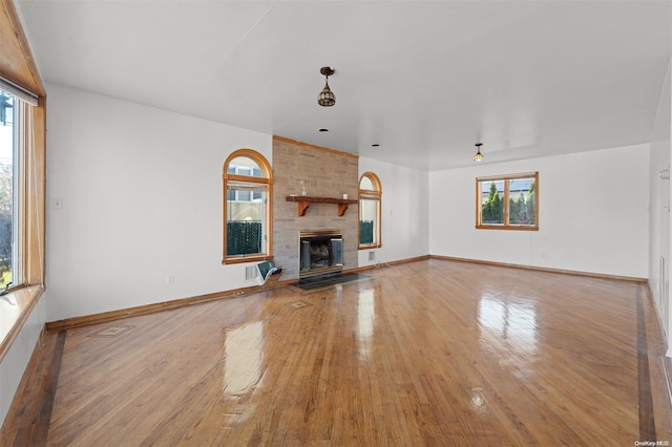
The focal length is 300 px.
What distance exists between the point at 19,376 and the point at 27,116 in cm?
244

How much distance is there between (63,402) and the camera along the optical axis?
200cm

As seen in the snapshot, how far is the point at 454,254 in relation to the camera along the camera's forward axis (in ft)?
27.9

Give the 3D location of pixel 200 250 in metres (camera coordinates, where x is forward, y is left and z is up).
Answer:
(4.38, 1.99, -0.39)

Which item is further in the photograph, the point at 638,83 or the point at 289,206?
the point at 289,206

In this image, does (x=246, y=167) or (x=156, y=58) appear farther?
(x=246, y=167)

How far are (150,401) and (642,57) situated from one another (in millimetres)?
4809

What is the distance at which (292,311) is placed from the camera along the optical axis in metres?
3.96

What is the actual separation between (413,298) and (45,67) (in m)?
5.08

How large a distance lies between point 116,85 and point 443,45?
3394 mm

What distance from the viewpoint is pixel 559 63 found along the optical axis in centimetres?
274

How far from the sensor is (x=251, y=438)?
168 centimetres

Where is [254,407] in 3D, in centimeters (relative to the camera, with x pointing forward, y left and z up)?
(194, 53, -120)

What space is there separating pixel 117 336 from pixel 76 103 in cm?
263

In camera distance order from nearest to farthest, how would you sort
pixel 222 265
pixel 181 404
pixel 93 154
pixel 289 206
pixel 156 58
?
pixel 181 404, pixel 156 58, pixel 93 154, pixel 222 265, pixel 289 206

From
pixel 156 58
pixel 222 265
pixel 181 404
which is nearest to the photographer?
pixel 181 404

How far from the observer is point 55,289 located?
10.7 ft

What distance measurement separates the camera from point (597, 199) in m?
6.06

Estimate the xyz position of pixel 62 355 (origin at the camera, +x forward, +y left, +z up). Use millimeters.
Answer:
(2670, 2439, -1175)

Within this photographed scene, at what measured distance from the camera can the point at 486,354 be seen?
2709mm

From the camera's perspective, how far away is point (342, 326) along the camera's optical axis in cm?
338

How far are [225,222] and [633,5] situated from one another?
189 inches
